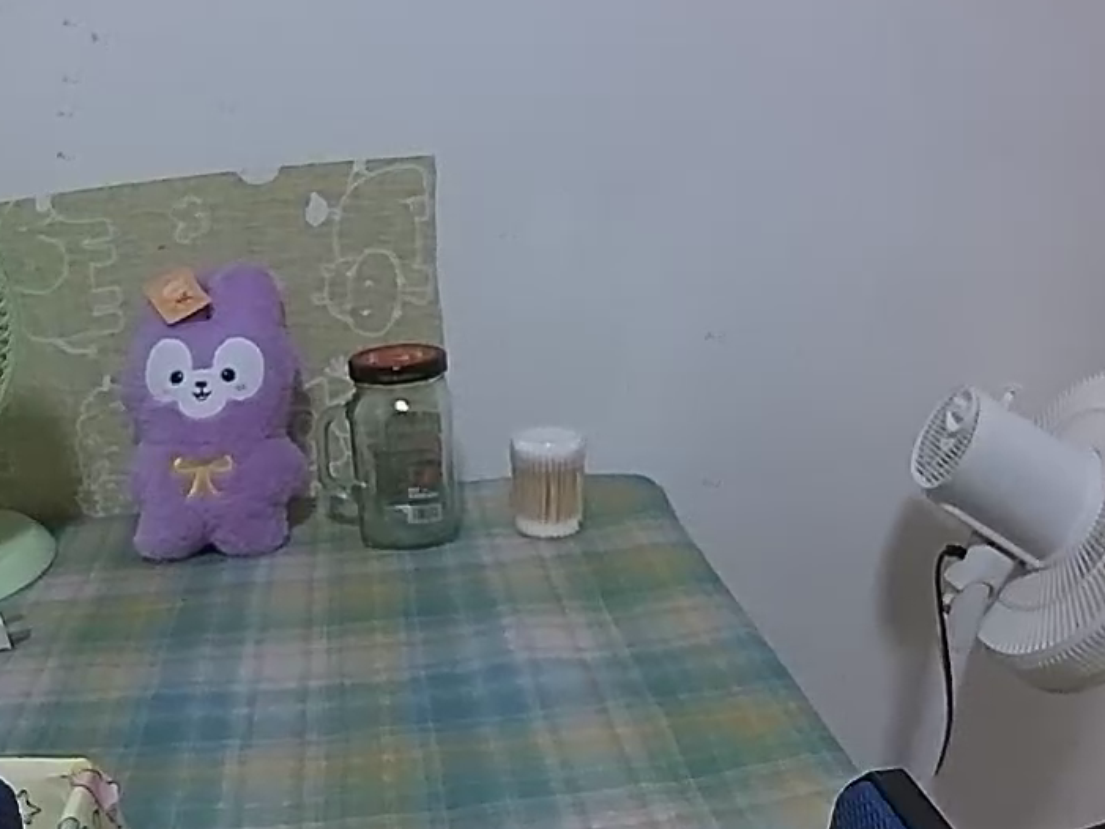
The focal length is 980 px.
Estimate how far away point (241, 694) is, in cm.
55.6
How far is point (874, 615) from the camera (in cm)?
92.6
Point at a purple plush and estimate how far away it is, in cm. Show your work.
Pixel: (210, 385)
Edges: (204, 312), (224, 553)
Span in pixels = √((224 − 204)² + (553 − 312)²) = 242 px
Physical span ≈ 18.4 cm
Depth = focal length × physical span / span in pixels = 980 × 18.4 / 242 = 74.5 cm
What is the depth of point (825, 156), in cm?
75.5
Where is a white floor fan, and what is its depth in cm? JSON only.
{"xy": [1085, 505], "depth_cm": 66.2}
